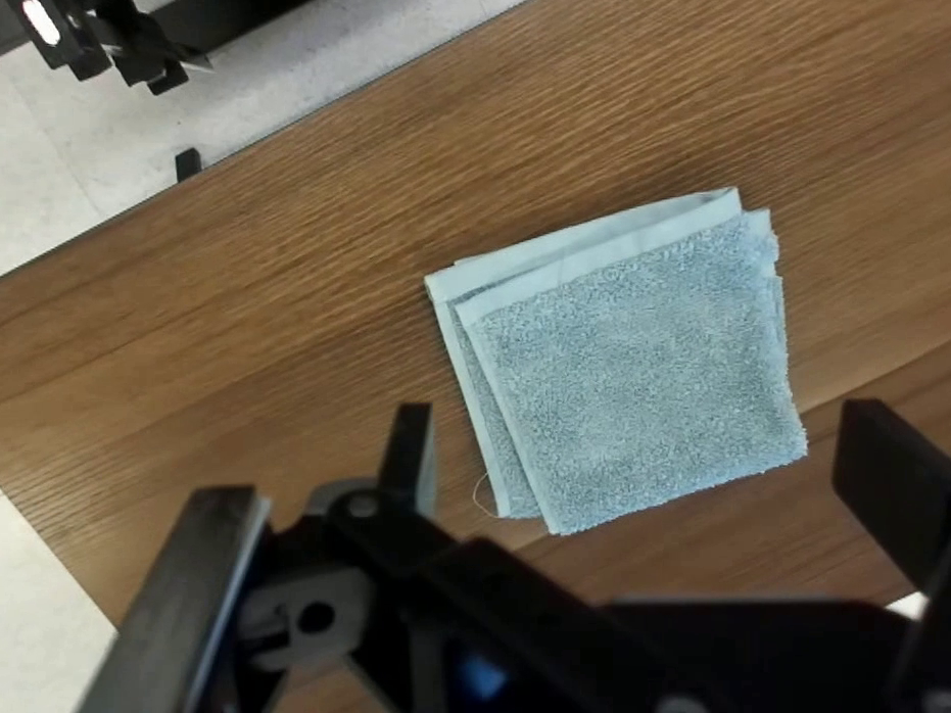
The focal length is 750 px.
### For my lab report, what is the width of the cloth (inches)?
7.4

